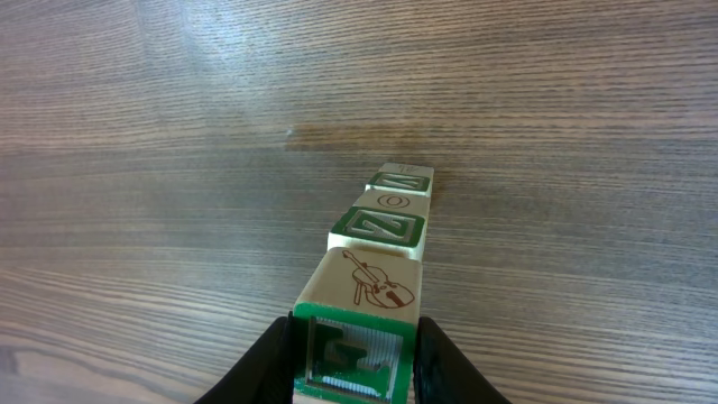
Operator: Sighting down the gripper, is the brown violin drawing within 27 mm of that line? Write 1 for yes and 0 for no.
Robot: 1
